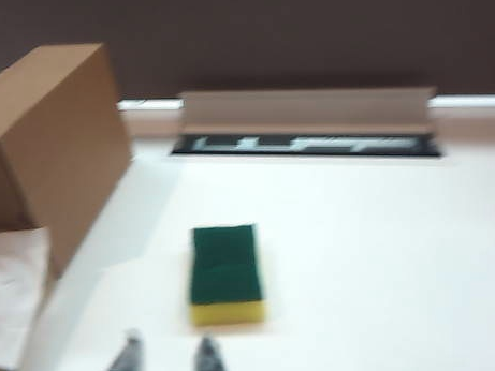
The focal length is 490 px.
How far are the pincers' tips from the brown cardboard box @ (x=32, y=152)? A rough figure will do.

About 410 millimeters from the brown cardboard box @ (x=32, y=152).

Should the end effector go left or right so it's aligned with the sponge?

The sponge? right.

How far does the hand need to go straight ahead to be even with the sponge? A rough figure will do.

Around 259 millimeters forward.

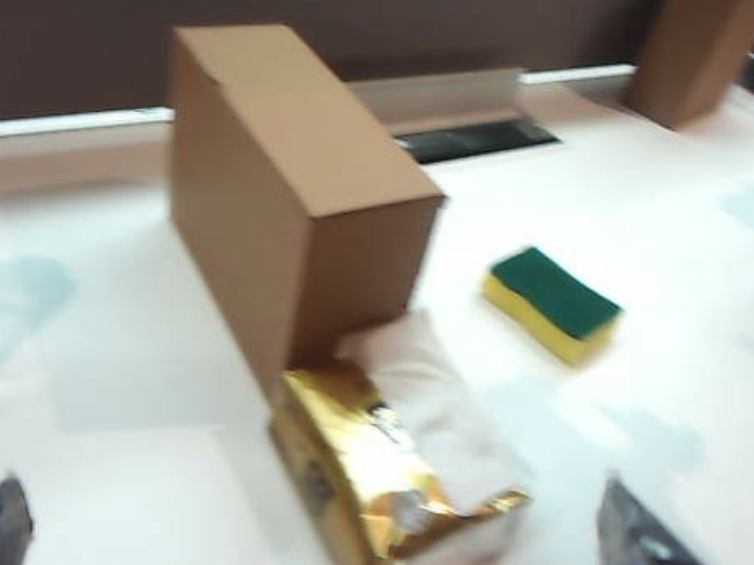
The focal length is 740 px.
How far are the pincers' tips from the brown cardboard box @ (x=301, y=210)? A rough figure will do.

About 310 millimeters from the brown cardboard box @ (x=301, y=210).

